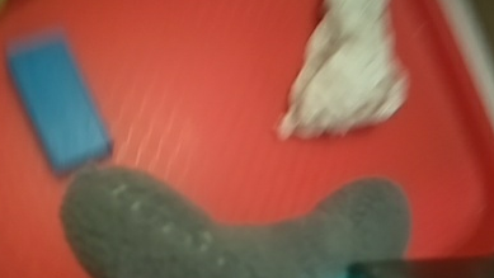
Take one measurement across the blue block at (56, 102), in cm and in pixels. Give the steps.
Real span ≈ 2.8 cm
Opposite edges: (28, 115), (88, 88)
Span in pixels = sqrt((88 - 28)^2 + (115 - 88)^2) = 66 px
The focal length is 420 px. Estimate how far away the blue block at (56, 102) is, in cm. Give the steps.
Distance = focal length * real span / span in pixels = 420 * 2.8 / 66 = 17.8 cm
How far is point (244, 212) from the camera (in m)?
0.214
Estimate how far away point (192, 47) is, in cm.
21.2
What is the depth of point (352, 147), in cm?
23.7
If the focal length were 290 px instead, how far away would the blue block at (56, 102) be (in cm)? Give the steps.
Distance = focal length * real span / span in pixels = 290 * 2.8 / 66 = 12.3 cm
